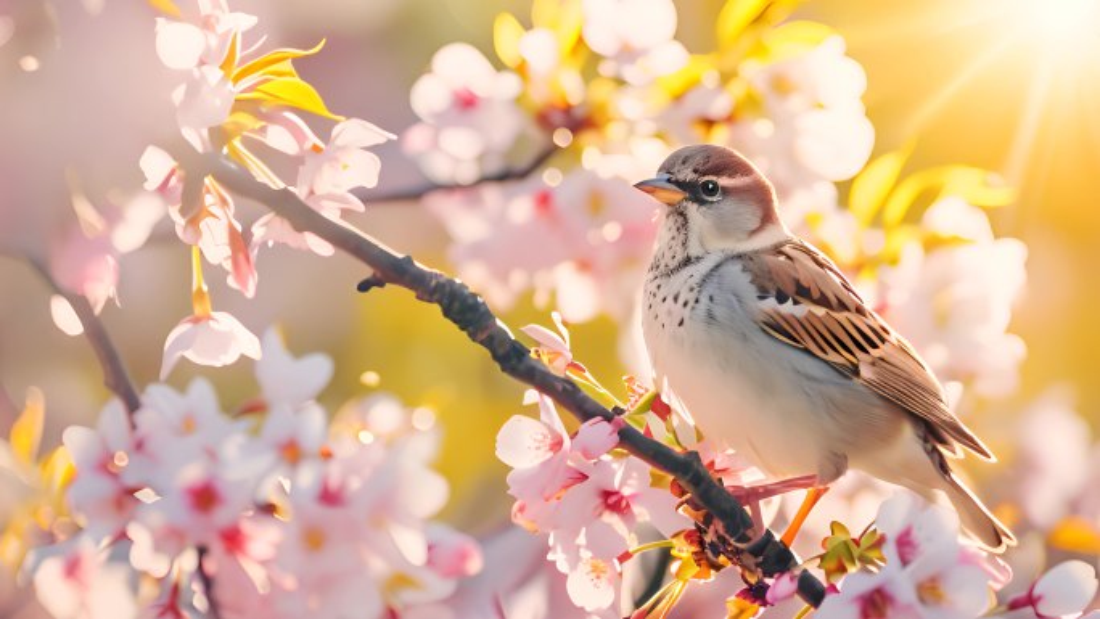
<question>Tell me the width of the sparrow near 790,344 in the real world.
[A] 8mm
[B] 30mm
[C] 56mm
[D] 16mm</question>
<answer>[C]</answer>
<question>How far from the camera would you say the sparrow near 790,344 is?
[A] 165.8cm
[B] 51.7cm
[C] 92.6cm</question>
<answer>[B]</answer>
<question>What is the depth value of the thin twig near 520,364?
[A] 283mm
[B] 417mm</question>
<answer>[B]</answer>
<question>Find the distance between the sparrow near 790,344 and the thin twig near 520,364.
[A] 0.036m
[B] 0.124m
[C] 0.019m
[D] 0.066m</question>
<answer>[B]</answer>
